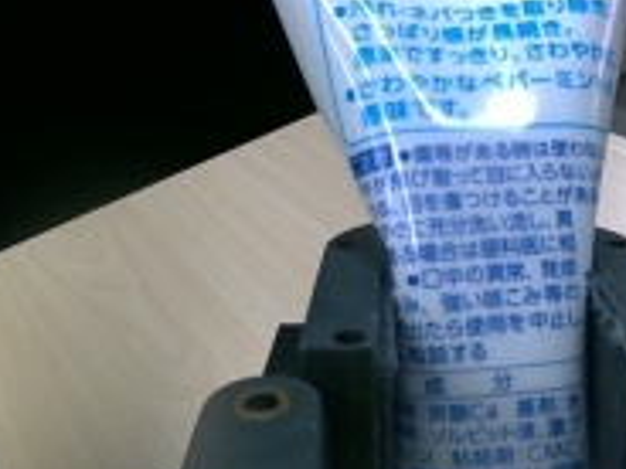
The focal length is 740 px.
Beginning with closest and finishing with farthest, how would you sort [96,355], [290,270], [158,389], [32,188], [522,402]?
[522,402]
[158,389]
[96,355]
[290,270]
[32,188]

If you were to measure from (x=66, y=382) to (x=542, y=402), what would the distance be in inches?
15.68

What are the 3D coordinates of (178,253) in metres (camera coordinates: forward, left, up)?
(0.523, 0.090, -0.013)

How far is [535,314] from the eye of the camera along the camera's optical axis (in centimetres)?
7.8

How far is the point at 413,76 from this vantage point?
0.271 feet

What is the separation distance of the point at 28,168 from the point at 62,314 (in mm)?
405

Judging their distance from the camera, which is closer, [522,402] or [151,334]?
[522,402]

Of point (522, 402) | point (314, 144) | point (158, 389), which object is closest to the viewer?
point (522, 402)

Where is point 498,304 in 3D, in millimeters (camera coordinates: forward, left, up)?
(79, -20, -8)

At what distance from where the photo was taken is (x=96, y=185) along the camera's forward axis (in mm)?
893

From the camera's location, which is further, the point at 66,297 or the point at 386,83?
the point at 66,297

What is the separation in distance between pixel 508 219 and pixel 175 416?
342 mm

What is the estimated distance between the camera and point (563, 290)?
0.258ft

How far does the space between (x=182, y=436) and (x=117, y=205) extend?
0.262 m

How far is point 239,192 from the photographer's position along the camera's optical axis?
1.887 ft

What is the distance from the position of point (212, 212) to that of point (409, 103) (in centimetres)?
48.2

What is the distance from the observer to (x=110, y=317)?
47.7 centimetres

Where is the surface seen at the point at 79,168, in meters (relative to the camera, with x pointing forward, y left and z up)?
(0.877, 0.260, 0.075)

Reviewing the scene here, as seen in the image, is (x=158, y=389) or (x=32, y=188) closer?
(x=158, y=389)

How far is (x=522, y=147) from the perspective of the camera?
0.080 metres

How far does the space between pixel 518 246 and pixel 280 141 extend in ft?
1.852

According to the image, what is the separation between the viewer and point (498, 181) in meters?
0.080

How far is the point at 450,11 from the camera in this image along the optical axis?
0.083 m
